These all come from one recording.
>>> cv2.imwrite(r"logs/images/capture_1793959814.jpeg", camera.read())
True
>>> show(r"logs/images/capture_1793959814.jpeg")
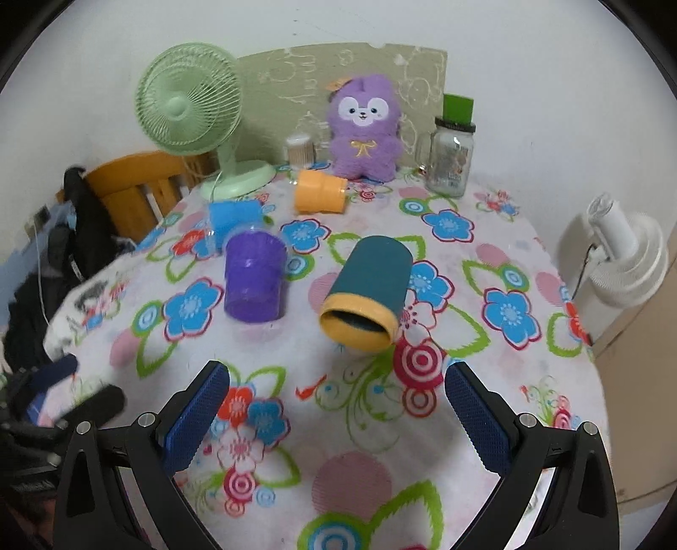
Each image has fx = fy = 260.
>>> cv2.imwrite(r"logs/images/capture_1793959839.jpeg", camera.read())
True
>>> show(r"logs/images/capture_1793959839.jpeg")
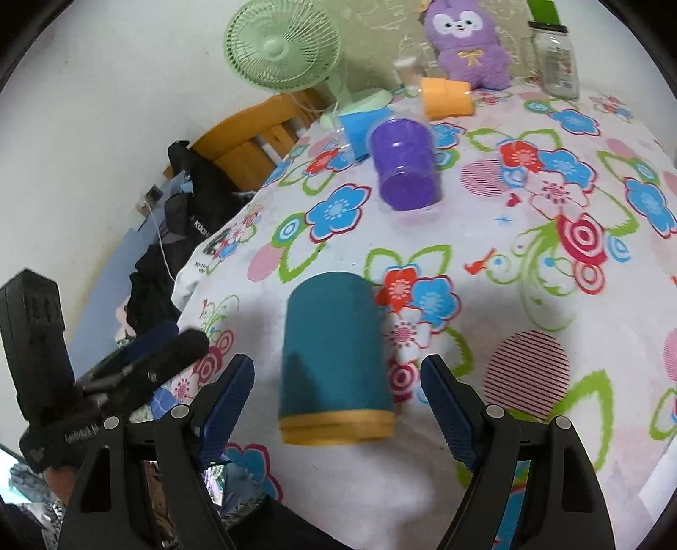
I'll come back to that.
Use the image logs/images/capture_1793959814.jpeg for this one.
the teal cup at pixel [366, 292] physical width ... 6.2 centimetres
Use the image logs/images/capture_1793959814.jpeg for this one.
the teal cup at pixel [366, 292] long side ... 11.5 centimetres
